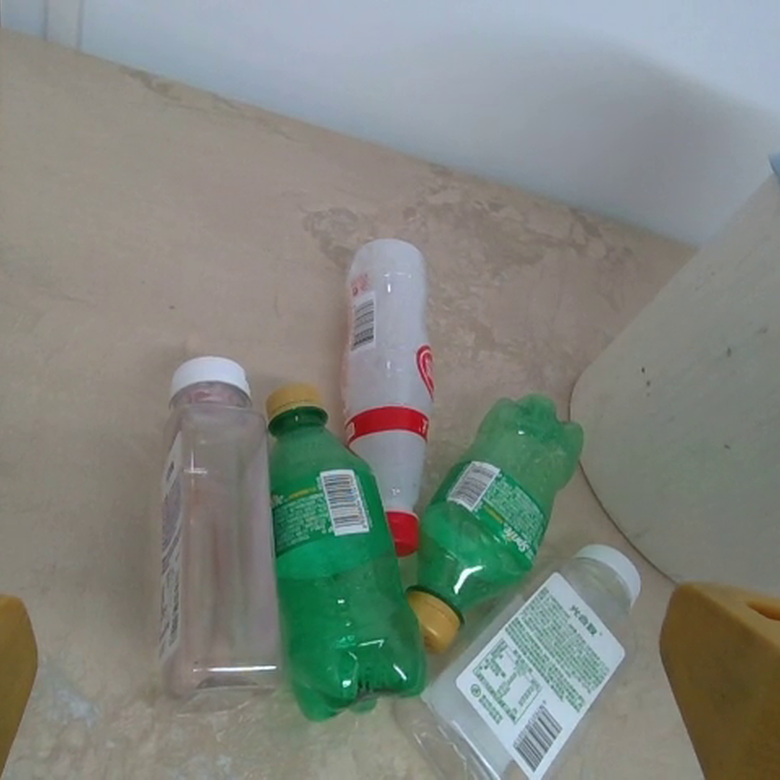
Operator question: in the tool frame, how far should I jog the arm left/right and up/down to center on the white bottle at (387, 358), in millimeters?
It's 27 mm right and 77 mm down.
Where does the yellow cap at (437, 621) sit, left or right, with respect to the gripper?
Confirmed: right.
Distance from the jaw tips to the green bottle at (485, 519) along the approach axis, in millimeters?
It's 194 mm.
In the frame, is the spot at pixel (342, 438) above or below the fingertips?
In the frame, the spot at pixel (342, 438) is above the fingertips.
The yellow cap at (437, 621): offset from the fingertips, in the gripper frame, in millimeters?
In the gripper frame, the offset from the fingertips to the yellow cap at (437, 621) is 47 mm right, 163 mm down and 154 mm forward.
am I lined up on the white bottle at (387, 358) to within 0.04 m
No
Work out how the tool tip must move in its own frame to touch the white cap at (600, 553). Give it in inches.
The TCP reaches the white cap at (600, 553) after a tool-frame translation of 5.8 in right, 6.7 in down and 8.4 in forward.
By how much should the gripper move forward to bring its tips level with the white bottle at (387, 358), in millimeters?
Around 273 mm forward.
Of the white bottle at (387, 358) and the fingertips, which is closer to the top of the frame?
The white bottle at (387, 358) is closer to the top edge than the fingertips.
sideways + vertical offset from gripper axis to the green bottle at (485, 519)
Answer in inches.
It's 2.9 in right and 5.2 in down in the gripper's frame.
